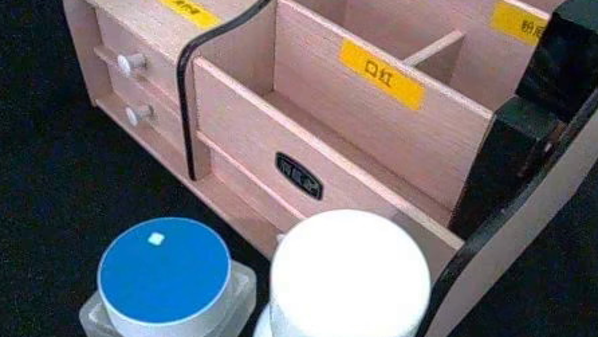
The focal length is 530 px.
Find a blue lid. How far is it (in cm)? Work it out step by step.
Position in the image: (166, 269)
Edges: (98, 270), (228, 270)
Apparent span = 228 − 98 = 130 px
Actual span ≈ 5.2 cm
Distance from the camera = focal length × actual span ÷ apparent span = 530 × 5.2 ÷ 130 = 21.2 cm
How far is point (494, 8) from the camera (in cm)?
25.8
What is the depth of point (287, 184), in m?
0.251
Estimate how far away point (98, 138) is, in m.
0.344
